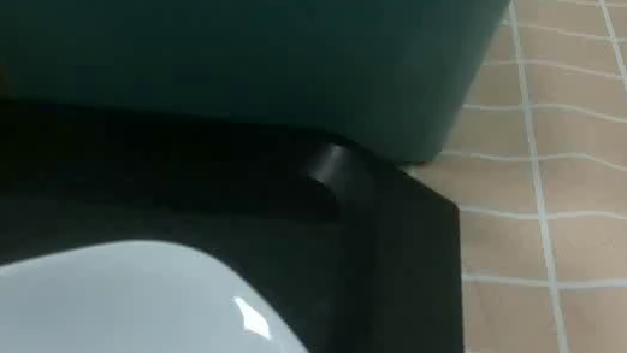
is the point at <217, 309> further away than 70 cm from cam No.
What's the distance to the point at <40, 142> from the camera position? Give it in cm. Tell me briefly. The range from the camera to the point at <40, 142> is 40.2 cm.
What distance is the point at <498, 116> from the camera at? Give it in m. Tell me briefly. The camera is separated from the point at <498, 116> by 0.449 m.
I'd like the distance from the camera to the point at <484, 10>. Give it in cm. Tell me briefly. The range from the camera to the point at <484, 10> is 36.2 cm.
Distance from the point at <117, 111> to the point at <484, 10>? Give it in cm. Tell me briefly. The point at <117, 111> lies at a distance from the point at <484, 10> of about 13.9 cm.
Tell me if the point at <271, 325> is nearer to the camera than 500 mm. Yes.
